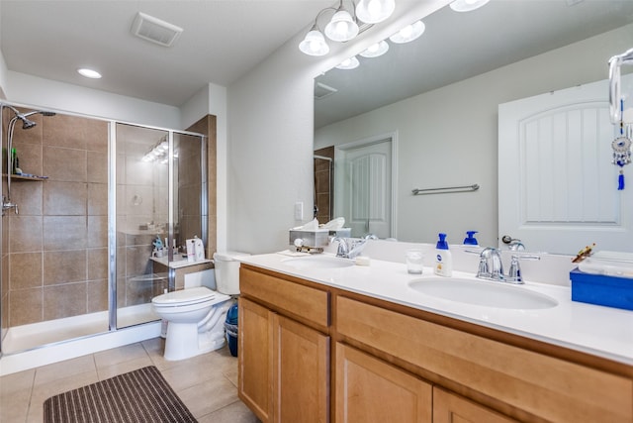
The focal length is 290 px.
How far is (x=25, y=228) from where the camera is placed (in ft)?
8.63

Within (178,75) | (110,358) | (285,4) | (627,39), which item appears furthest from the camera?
(178,75)

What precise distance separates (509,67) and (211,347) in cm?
261

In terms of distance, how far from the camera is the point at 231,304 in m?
2.54

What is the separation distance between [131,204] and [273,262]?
2.01 metres

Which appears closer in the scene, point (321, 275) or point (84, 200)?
point (321, 275)

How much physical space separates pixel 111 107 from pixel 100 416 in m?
2.85

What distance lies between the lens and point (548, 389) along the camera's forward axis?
58cm

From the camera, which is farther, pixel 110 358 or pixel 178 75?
pixel 178 75

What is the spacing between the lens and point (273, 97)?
2.34 metres

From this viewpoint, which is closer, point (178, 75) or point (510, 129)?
point (510, 129)

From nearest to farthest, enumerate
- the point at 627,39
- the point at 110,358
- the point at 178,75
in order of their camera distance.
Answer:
1. the point at 627,39
2. the point at 110,358
3. the point at 178,75

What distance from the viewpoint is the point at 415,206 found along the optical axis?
1.45 metres

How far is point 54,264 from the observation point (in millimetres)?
2764

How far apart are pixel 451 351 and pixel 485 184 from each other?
0.77m

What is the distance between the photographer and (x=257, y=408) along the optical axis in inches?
56.4

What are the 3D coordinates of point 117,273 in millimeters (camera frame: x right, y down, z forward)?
(-1845, 577, 2697)

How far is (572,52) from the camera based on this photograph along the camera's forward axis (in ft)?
3.29

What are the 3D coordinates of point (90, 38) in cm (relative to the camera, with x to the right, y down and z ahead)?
(-165, -126, 212)

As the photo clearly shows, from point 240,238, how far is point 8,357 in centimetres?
177

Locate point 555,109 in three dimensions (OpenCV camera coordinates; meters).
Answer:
(0.85, -0.36, 1.04)

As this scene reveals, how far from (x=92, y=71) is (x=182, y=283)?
2.07m

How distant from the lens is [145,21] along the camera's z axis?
1949 millimetres
